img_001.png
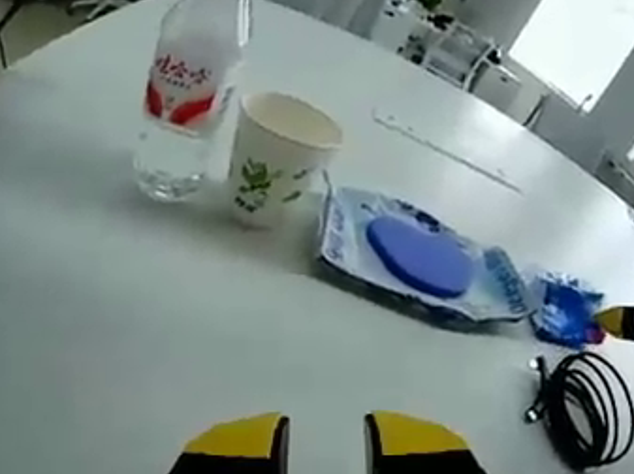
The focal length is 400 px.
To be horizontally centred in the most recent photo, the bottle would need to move right.
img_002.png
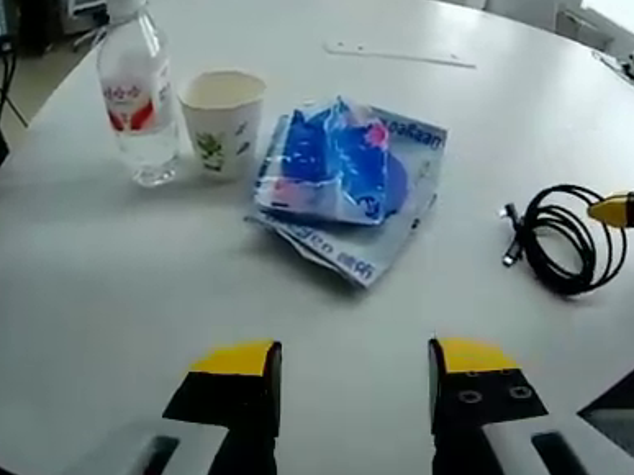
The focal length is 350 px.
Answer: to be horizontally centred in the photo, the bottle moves right.
